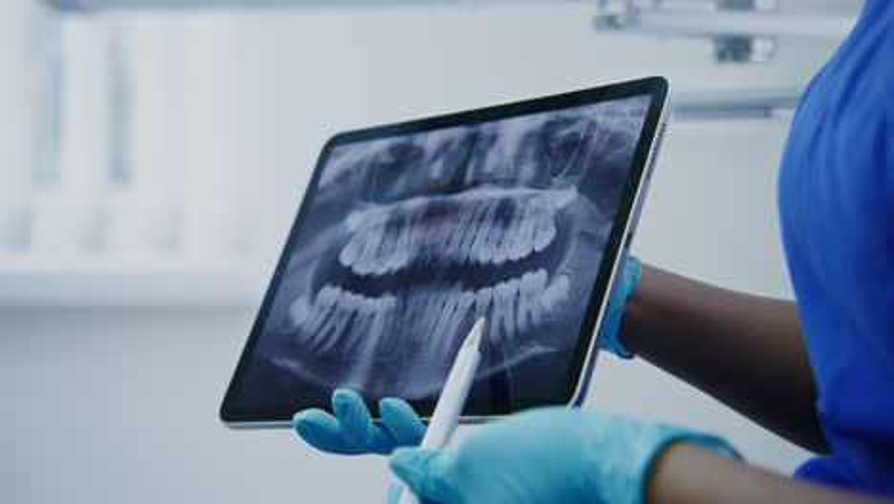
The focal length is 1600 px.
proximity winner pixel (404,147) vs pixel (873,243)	pixel (873,243)
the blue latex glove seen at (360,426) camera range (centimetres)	95.5
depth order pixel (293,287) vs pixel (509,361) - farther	pixel (293,287)
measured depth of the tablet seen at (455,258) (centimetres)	98.0
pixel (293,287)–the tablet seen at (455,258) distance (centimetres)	14.4
